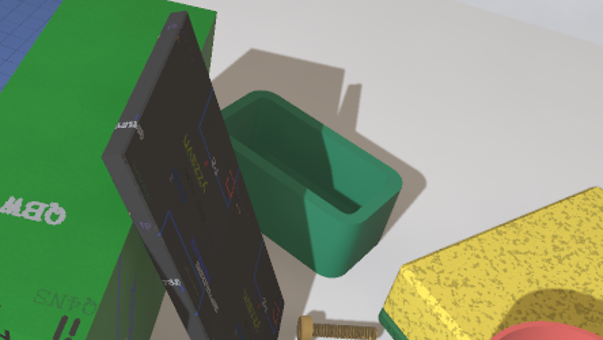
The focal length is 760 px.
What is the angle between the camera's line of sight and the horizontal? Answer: 42°
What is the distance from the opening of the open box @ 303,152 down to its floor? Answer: 25 mm
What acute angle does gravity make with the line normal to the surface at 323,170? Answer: 90°
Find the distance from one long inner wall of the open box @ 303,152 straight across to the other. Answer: 29 mm
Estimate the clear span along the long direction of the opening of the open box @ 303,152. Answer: 64 mm
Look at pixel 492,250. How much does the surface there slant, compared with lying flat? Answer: 0°
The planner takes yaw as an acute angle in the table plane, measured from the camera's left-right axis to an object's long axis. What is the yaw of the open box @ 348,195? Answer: 38°
